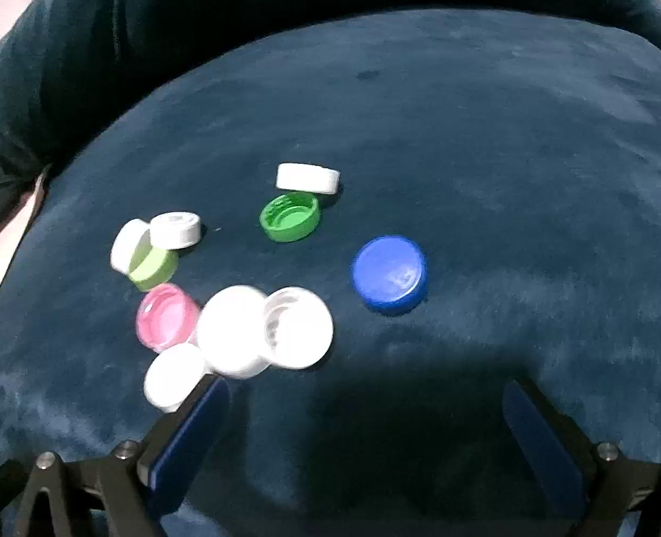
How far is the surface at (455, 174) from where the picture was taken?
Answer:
16.5 cm.
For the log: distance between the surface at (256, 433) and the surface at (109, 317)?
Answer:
12.6 cm.
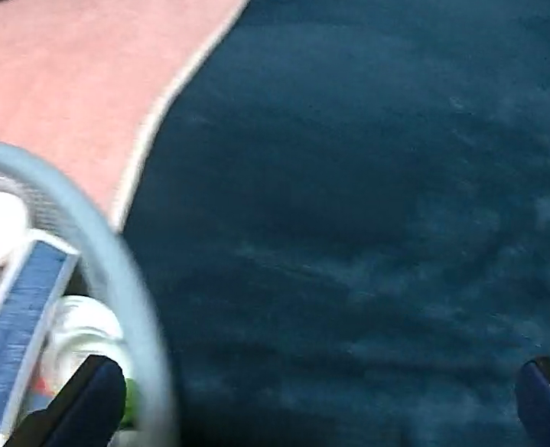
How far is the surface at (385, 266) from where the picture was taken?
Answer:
23.2 cm.
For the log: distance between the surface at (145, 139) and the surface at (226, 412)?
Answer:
16.9 cm.
